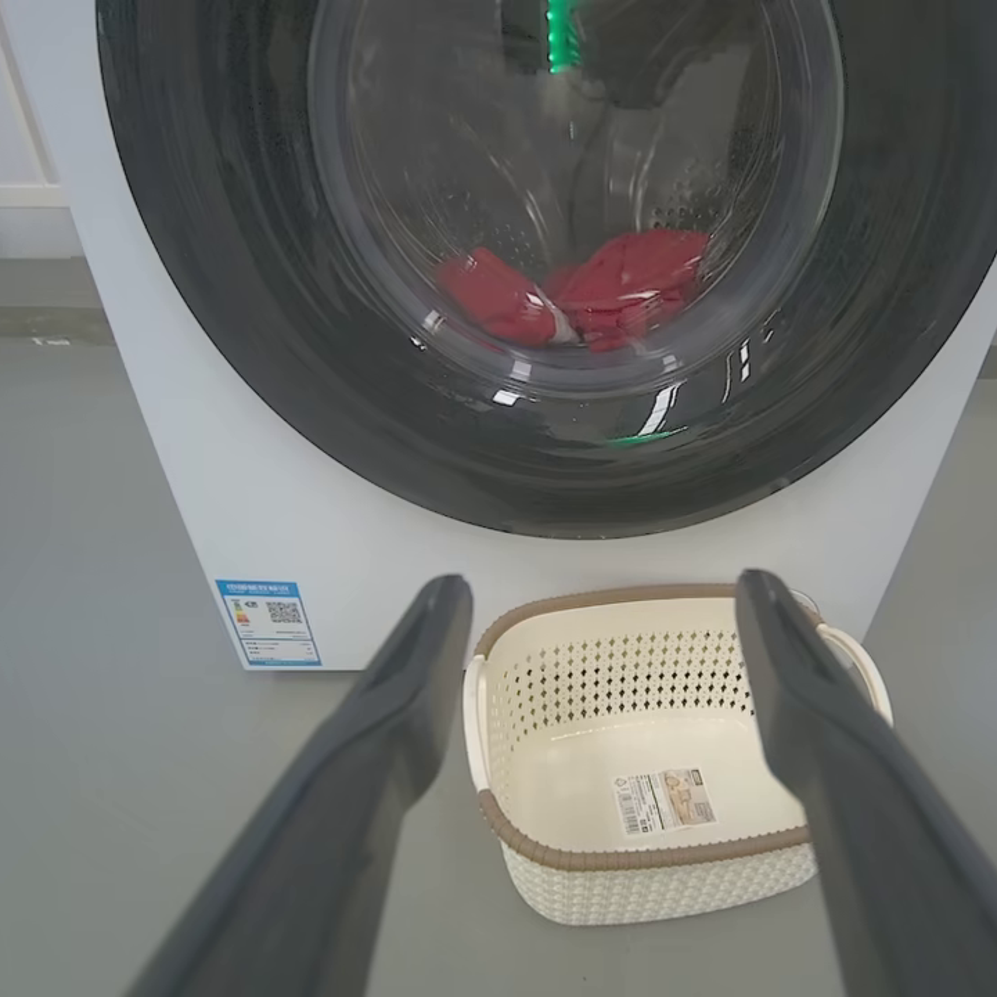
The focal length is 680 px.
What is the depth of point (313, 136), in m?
0.384
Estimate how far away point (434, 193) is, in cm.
47.5
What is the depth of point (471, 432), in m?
0.445
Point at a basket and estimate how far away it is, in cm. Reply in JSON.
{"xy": [641, 814], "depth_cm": 54.5}
